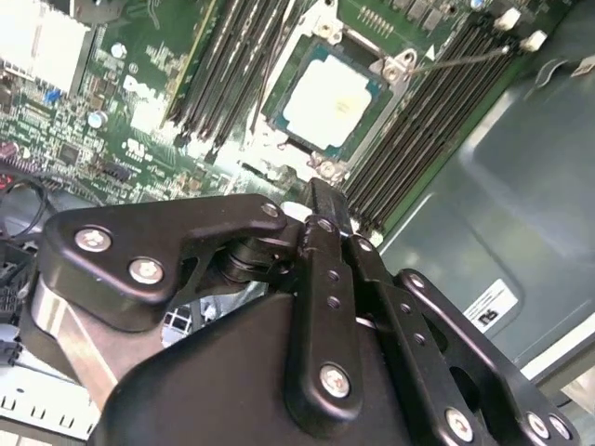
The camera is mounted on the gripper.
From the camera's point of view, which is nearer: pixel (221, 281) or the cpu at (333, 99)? pixel (221, 281)
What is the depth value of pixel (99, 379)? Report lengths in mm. roughly 62 millimeters
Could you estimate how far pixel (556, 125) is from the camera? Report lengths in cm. roughly 18.4 centimeters
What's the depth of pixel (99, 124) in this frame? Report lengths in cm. roughly 22.8 centimeters
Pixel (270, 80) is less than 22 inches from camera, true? yes
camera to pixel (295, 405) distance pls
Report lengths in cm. roughly 6.0 centimeters
